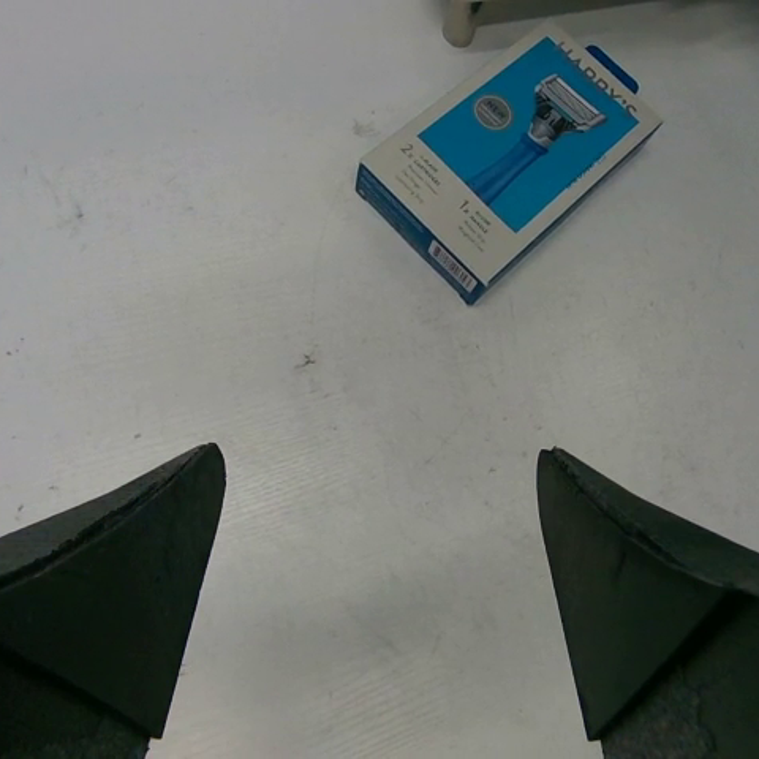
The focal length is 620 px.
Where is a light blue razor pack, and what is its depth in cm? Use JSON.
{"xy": [486, 173], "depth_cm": 39.6}
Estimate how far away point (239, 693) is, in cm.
33.3
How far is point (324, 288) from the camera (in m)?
0.40
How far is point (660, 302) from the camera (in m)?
0.43
